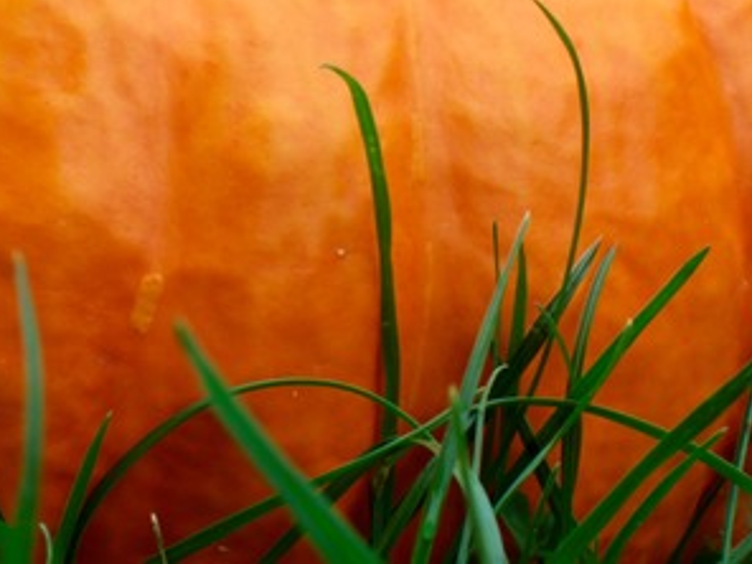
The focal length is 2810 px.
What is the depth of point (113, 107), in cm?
58.2
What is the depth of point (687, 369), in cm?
60.6
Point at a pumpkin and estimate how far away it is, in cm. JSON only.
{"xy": [130, 47], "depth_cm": 58.4}
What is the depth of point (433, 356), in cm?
59.3
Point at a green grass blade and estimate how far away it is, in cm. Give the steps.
Position in the image: (382, 240)
Edges: (362, 82), (395, 433)
Span in the image = √((395 − 362)² + (433 − 82)²) = 353 px
True span ≈ 7.1 cm
Depth = focal length × true span ÷ span in the image = 2810 × 7.1 ÷ 353 = 56.5 cm
